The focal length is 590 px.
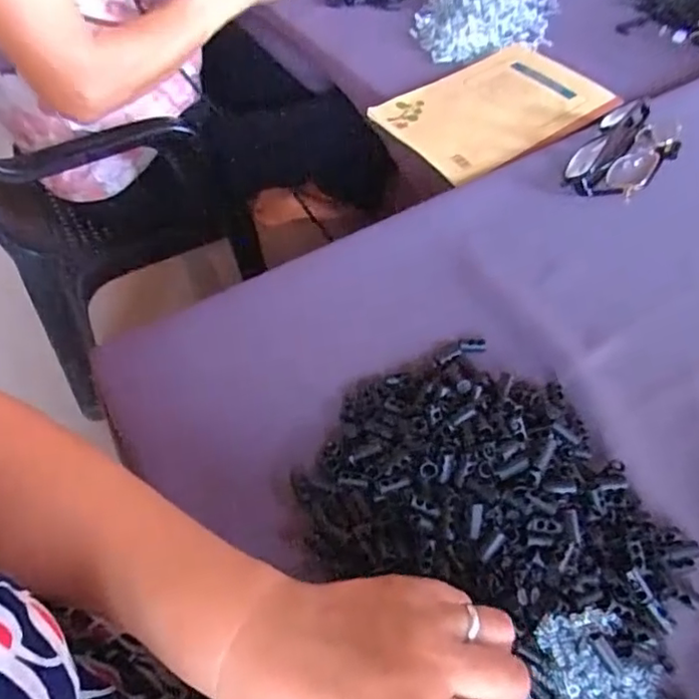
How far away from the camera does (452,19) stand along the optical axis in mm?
698

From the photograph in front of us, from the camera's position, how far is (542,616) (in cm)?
30.0

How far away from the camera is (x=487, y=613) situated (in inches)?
10.63

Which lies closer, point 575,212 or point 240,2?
point 575,212

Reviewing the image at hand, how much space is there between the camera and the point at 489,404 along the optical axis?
360mm

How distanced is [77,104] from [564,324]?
1.622 ft

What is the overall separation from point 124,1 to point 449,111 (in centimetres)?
39.2

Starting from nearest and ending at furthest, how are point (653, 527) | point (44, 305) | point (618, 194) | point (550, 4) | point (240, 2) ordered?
1. point (653, 527)
2. point (618, 194)
3. point (240, 2)
4. point (550, 4)
5. point (44, 305)

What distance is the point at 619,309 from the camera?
0.438m

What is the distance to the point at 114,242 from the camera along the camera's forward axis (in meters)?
0.863

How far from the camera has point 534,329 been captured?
42.0 cm

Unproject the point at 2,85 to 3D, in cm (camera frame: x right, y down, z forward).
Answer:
(-38.6, -29.3, 66.0)

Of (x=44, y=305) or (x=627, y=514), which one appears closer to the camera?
(x=627, y=514)

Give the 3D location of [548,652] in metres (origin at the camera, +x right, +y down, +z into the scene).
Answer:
(0.099, 0.150, 0.294)

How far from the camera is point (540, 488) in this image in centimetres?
32.9

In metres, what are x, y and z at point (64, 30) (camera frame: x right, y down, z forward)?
(-0.249, -0.278, 0.518)

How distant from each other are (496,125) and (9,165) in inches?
19.28

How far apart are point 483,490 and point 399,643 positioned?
0.107 meters

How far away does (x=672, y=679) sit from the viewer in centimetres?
29.2

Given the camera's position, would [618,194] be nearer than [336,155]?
Yes

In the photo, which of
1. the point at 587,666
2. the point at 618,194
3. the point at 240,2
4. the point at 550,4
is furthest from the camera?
the point at 550,4

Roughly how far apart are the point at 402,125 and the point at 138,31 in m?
0.281

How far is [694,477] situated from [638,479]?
0.044 m
